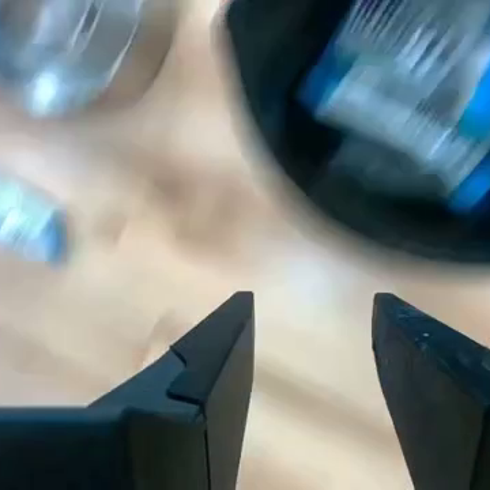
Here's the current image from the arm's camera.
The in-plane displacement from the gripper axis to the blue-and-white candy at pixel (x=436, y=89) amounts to 51 millimetres to the right and 51 millimetres up.
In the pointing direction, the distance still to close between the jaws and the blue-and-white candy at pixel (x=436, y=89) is 92 millimetres.
